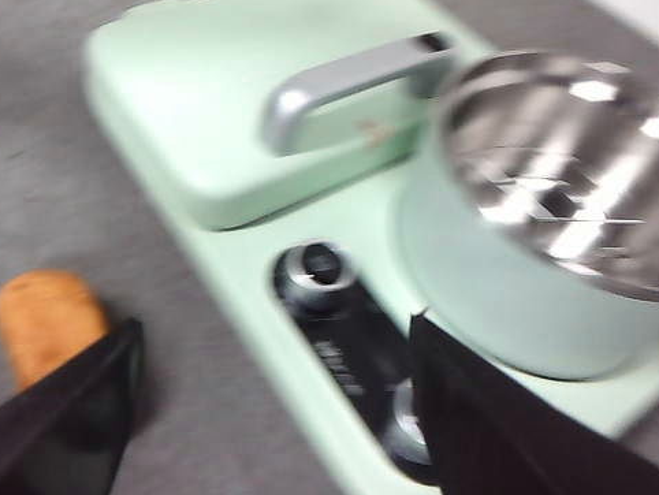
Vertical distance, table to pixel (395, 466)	6 cm
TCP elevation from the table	22 cm
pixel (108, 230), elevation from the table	0 cm
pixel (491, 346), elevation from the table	6 cm
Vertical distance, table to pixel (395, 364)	6 cm
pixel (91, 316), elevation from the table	4 cm
